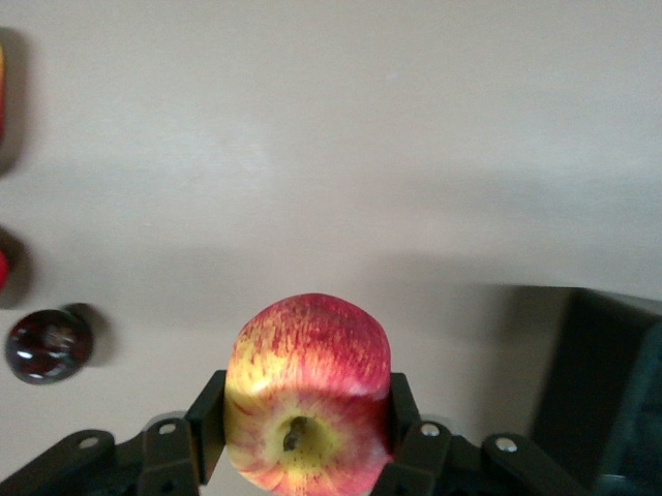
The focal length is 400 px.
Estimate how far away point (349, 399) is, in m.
0.132
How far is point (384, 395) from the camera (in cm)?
13.9
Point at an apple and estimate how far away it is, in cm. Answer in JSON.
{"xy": [306, 393], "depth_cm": 13.1}
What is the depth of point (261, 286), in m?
0.341
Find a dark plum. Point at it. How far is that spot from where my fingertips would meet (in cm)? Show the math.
Where the fingertips would meet: pixel (309, 403), depth: about 16.4 cm
Dark plum: pixel (48, 346), depth: about 31.1 cm
Ahead = object depth - fingertip depth = 31.1 - 16.4 = 14.7 cm
Right of the fingertips: about -21.4 cm
Down from the fingertips: about 1.2 cm
Straight-line distance = sqrt(ahead^2 + right^2 + down^2) = sqrt(14.7^2 + (-21.4)^2 + 1.2^2) = 26.0 cm
